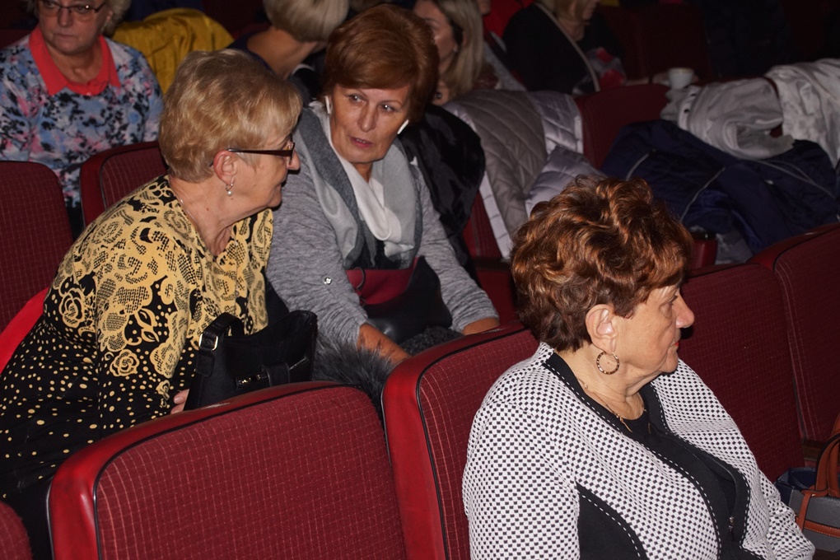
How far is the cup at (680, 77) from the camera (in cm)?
460.0
